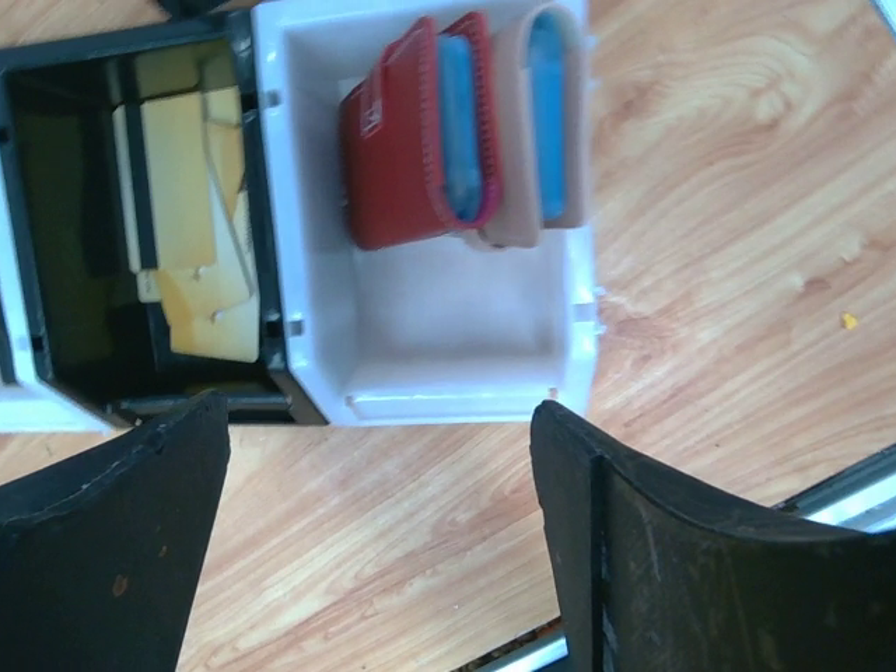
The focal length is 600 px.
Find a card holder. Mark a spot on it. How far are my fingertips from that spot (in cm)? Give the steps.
Where the fingertips would meet: pixel (377, 405), depth ≈ 14.9 cm
Card holder: pixel (513, 230), depth ≈ 21.4 cm
Forward = object depth - fingertip depth = 21.4 - 14.9 = 6.5 cm
Right of the fingertips ≈ 4.6 cm
Down from the fingertips ≈ -5.4 cm
Straight-line distance = √(forward² + right² + down²) = √(6.5² + 4.6² + (-5.4)²) = 9.6 cm
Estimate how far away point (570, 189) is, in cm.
20.6
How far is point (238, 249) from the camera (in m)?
0.30
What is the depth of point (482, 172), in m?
0.21
